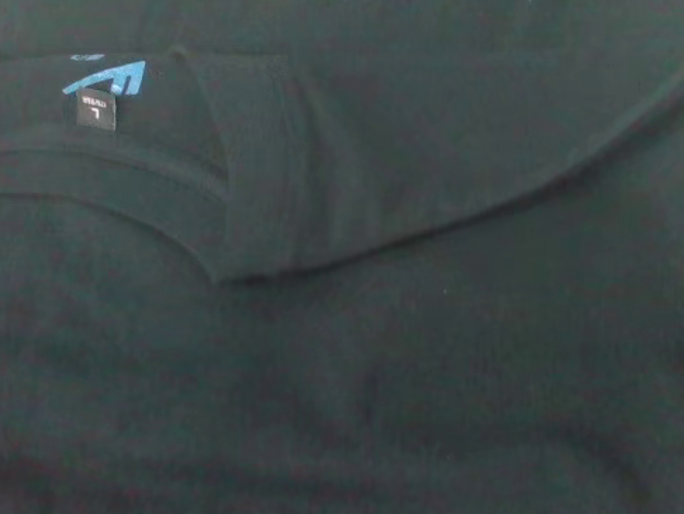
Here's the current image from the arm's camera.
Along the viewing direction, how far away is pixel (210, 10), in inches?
It's 13.5 in away.

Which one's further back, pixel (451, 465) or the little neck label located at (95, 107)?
Farther: the little neck label located at (95, 107)

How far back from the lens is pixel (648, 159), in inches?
9.7 in, roughly.

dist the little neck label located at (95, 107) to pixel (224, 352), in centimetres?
approx 13.1 cm

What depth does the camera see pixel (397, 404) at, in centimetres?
It's about 24.3 cm away.

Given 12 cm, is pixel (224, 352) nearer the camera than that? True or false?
false

